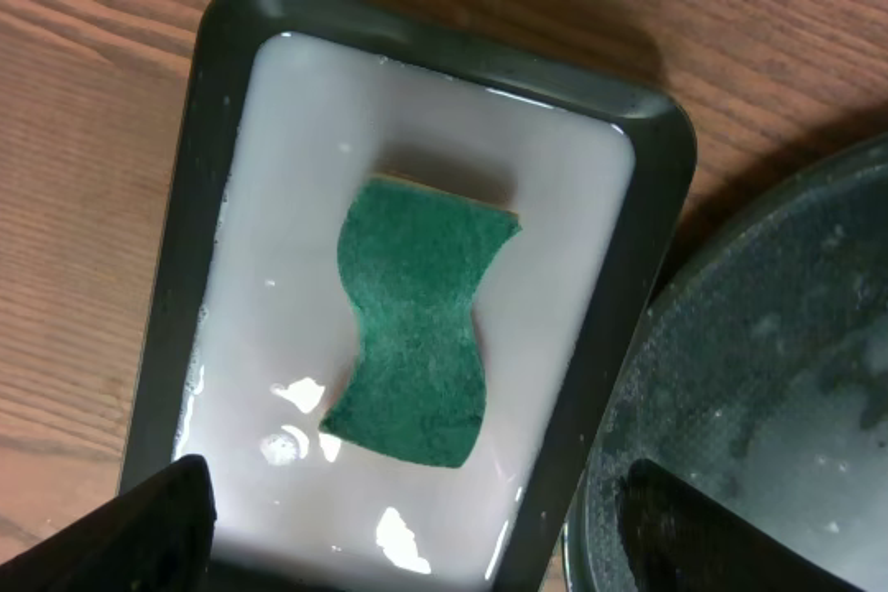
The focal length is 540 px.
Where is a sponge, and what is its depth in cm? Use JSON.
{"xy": [421, 237], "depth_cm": 21.0}
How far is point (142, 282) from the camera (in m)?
0.248
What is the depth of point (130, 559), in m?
0.070
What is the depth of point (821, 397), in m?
0.255
